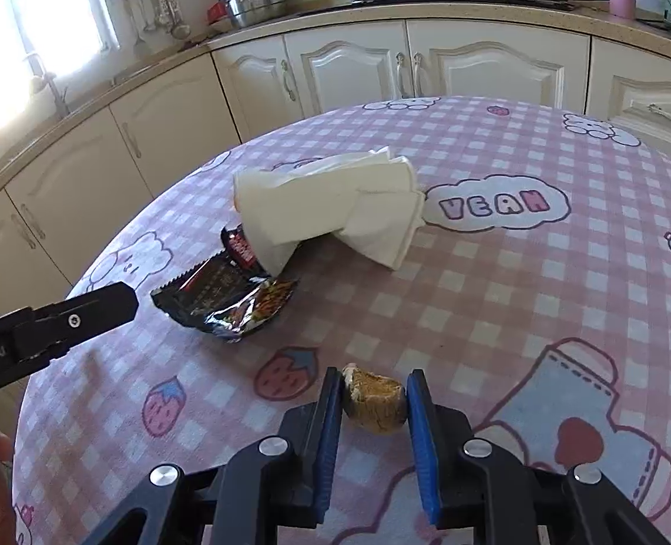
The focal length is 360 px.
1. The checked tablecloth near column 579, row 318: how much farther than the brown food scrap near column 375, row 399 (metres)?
0.030 m farther.
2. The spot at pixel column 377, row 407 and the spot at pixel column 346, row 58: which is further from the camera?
I'd go with the spot at pixel column 346, row 58.
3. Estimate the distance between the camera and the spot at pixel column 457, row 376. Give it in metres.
Roughly 0.135 m from the viewpoint.
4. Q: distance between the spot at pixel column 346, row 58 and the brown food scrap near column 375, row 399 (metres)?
Roughly 0.944 m.
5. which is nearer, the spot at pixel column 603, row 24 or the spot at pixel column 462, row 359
The spot at pixel column 462, row 359 is nearer the lens.
